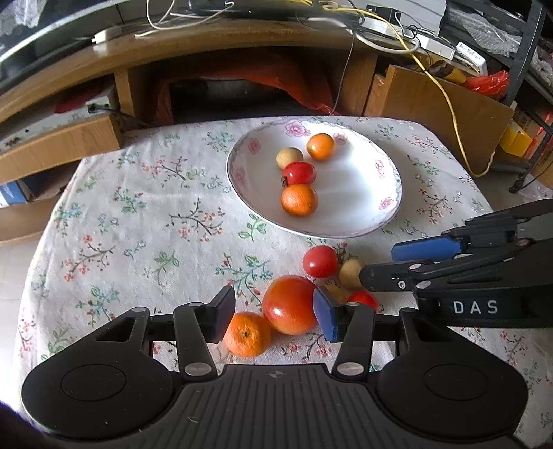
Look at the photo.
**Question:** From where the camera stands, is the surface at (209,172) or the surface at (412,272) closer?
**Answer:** the surface at (412,272)

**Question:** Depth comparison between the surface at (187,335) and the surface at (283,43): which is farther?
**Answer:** the surface at (283,43)

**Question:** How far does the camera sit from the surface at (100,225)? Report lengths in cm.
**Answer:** Its depth is about 22.1 cm.

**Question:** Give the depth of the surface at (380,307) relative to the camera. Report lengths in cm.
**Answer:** Depth: 20.2 cm.

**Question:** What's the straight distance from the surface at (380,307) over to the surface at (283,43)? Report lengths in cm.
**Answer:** Around 34.5 cm.

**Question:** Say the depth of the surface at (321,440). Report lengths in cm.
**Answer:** Maybe 3.6 cm.

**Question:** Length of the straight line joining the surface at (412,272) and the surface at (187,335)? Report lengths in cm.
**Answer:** Somewhere around 11.7 cm.

